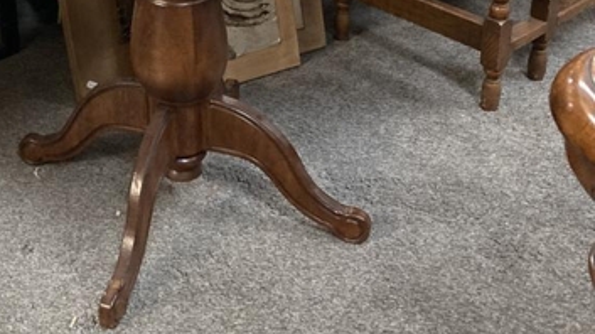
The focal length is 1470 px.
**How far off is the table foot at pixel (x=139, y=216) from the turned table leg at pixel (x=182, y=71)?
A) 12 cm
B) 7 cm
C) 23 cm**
C) 23 cm

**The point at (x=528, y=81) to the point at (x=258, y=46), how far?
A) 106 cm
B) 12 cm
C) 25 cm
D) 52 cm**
D) 52 cm

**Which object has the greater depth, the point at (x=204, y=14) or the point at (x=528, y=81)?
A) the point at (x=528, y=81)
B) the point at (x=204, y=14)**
A) the point at (x=528, y=81)

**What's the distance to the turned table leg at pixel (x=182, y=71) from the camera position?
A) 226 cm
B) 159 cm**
A) 226 cm

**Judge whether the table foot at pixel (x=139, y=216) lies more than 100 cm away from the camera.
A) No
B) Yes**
B) Yes

